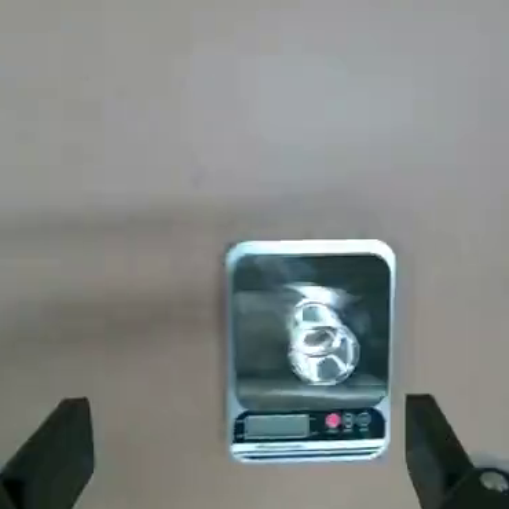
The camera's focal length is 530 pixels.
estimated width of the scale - 14 cm
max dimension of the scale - 21 cm
